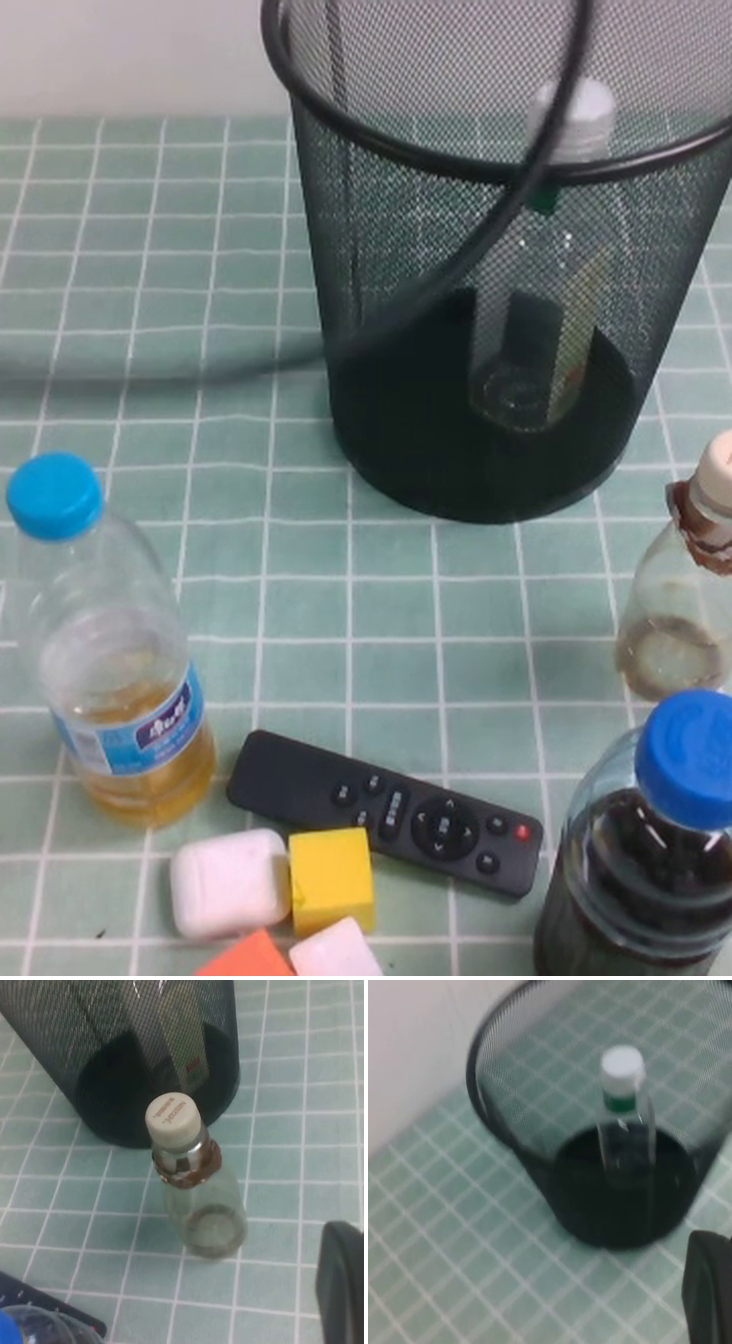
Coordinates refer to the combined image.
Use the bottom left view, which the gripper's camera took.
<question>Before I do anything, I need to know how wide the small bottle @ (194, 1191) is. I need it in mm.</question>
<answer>Approximately 45 millimeters.</answer>
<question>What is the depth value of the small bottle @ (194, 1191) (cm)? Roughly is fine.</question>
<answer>Approximately 33 centimeters.</answer>
